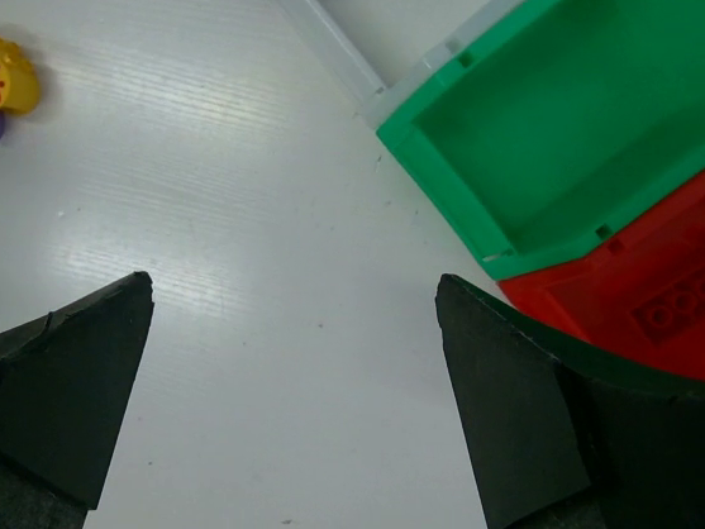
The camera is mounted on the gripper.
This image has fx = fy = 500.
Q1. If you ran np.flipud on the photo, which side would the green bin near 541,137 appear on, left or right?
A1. right

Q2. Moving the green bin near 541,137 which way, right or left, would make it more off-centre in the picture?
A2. right

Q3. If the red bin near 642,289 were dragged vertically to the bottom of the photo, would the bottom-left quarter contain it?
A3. no

